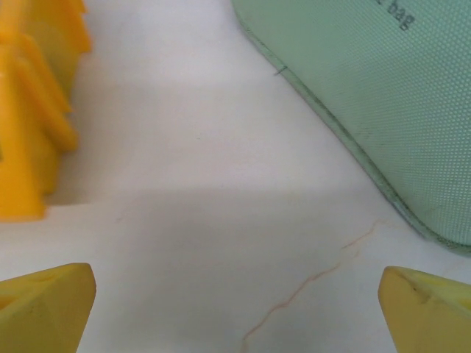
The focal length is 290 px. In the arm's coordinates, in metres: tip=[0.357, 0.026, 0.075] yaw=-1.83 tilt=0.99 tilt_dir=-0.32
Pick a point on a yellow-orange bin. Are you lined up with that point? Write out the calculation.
Yellow-orange bin: pixel (45, 37)
Where the gripper would land, going straight down: (225, 301)
Error right in the picture ≈ -0.101 m
Error up in the picture ≈ 0.120 m
Picture right, in the arm's axes = (cos(yaw), sin(yaw)) = (cos(-1.83), sin(-1.83)) = (-0.256, -0.967)
Picture up, in the arm's axes = (-sin(yaw), cos(yaw)) = (0.967, -0.256)
Move = error right × picture right + error up × picture up = -0.101 × (-0.256, -0.967) + 0.120 × (0.967, -0.256) = (0.142, 0.067) m
Goal = tip + move = (0.357, 0.026) + (0.142, 0.067) = (0.499, 0.093) m
Distance to move = √(0.142² + 0.067²) = 0.157 m
Lined up (within 0.02 m)? 0.157 ≥ 0.02, so no
